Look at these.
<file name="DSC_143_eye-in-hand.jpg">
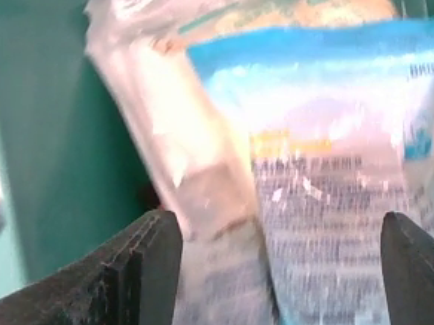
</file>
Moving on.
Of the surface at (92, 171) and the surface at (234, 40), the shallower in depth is the surface at (234, 40).
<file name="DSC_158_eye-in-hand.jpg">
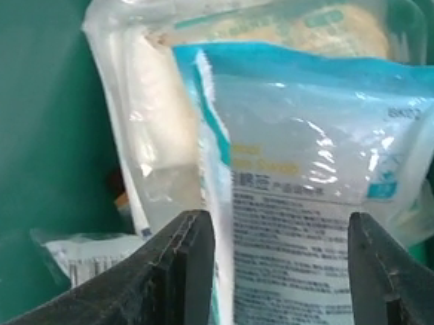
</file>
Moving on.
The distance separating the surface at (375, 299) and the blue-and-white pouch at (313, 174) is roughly 106 mm.
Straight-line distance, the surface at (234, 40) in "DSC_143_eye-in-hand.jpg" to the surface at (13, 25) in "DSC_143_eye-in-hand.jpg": 70 mm.
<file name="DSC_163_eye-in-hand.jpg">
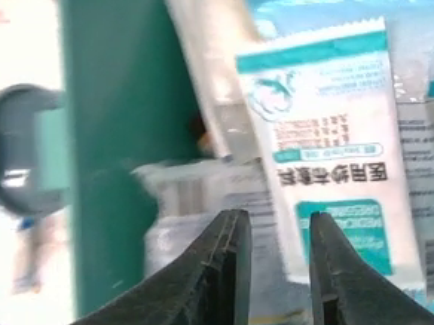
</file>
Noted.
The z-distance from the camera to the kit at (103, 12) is 226 mm.
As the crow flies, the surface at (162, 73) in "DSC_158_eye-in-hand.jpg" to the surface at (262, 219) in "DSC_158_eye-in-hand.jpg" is 73 mm.
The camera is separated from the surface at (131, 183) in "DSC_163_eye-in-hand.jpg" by 234 mm.
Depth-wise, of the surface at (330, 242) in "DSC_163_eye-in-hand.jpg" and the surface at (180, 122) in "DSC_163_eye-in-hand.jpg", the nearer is the surface at (330, 242) in "DSC_163_eye-in-hand.jpg".
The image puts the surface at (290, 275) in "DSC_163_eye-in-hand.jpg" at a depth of 242 mm.
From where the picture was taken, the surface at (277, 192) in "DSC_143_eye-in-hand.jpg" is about 201 mm away.
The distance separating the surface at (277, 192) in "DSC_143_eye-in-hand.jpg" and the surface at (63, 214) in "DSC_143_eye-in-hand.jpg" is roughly 72 mm.
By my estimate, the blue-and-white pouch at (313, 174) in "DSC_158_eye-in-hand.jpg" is 195 mm from the camera.
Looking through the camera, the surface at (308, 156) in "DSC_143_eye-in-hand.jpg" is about 193 mm away.
